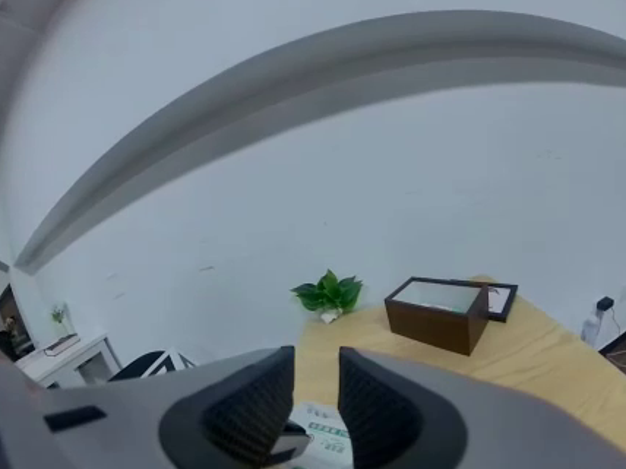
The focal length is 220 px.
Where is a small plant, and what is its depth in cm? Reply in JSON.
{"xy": [335, 297], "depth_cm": 66.2}
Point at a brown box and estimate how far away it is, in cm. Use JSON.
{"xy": [423, 310], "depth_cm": 42.6}
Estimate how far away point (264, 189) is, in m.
0.681
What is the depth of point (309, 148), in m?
0.637
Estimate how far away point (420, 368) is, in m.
0.082
